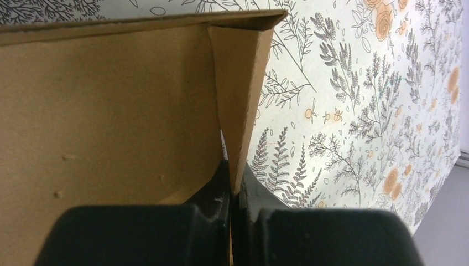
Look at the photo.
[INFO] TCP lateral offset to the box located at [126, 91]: Left by 5.1 cm
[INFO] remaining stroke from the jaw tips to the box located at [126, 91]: 0.6 cm
